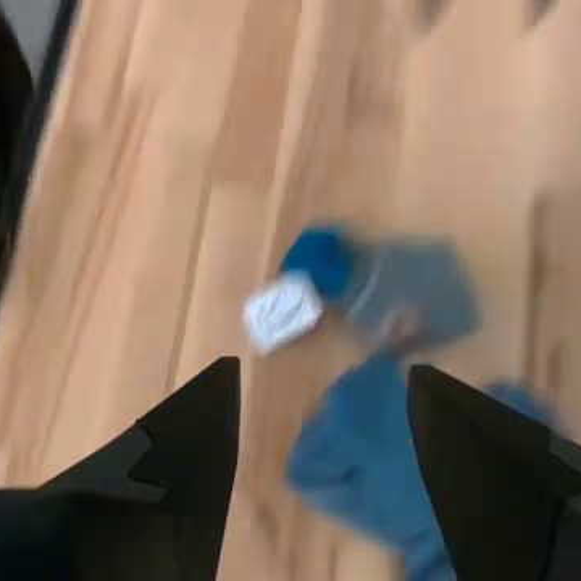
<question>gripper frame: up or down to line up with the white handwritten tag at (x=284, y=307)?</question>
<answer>Down</answer>
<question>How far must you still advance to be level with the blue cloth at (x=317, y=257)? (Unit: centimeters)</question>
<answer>22.6 cm</answer>
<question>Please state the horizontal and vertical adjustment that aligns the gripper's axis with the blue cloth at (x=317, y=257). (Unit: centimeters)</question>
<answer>Right: 1.3 cm, then down: 4.1 cm</answer>
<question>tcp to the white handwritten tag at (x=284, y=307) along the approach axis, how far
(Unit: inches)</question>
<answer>8.3 in</answer>
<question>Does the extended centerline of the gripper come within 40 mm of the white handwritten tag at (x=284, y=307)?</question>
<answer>Nope</answer>
